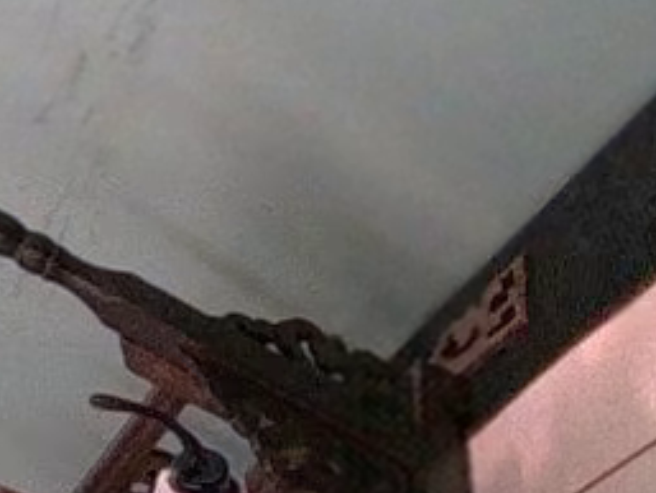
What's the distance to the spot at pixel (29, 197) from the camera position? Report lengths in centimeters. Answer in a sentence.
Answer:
From where the picture was taken, the spot at pixel (29, 197) is about 42.1cm away.
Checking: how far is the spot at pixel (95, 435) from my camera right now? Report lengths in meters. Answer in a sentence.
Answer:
Measured from the camera, the spot at pixel (95, 435) is 0.511m away.
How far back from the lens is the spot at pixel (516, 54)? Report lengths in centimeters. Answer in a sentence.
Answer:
From the lens, the spot at pixel (516, 54) is about 36.9cm away.
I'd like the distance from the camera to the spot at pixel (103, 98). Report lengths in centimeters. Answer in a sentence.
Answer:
From the viewpoint of this photo, the spot at pixel (103, 98) is 39.0cm away.
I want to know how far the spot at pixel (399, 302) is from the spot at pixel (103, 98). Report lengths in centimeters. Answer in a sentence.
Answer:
In the real scene, the spot at pixel (399, 302) and the spot at pixel (103, 98) are separated by 15.1cm, point to point.
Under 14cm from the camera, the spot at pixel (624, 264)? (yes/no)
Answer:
no
